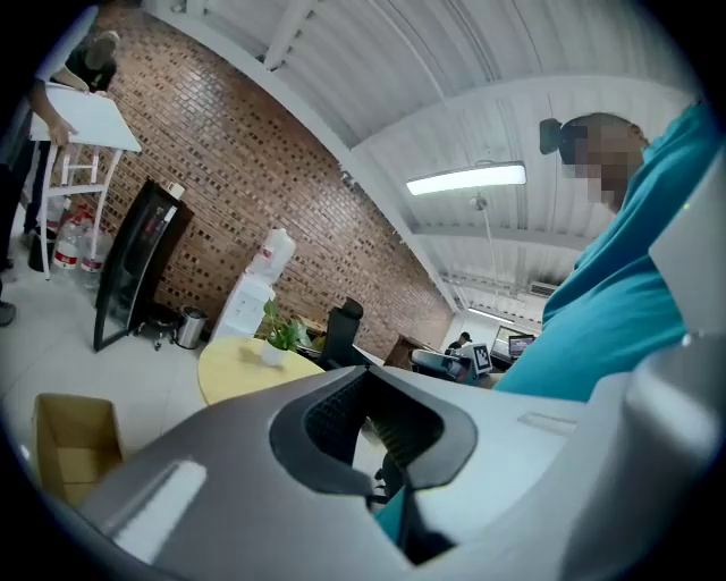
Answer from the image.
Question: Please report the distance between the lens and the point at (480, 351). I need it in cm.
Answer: Roughly 34.2 cm

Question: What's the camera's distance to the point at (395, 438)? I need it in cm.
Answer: Roughly 7.9 cm

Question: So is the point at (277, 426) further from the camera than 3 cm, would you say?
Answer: Yes

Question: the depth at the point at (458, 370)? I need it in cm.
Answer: Roughly 31.8 cm

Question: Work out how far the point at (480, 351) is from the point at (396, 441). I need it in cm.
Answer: Roughly 36.5 cm

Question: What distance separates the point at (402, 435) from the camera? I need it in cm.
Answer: Roughly 7.5 cm

